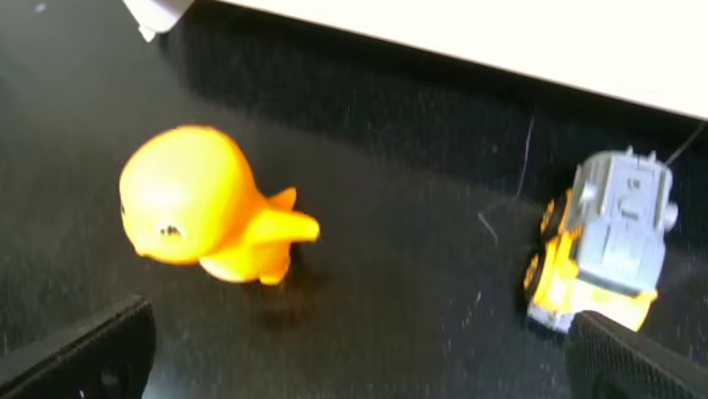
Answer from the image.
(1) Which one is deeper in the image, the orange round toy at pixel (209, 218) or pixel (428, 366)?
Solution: Pixel (428, 366)
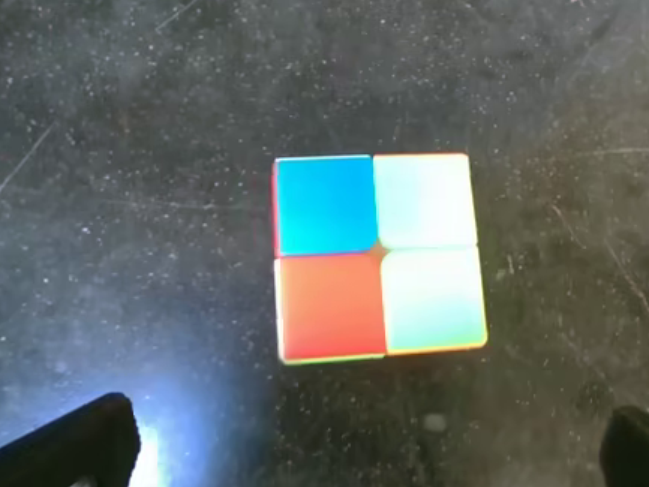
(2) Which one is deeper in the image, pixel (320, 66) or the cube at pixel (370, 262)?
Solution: Pixel (320, 66)
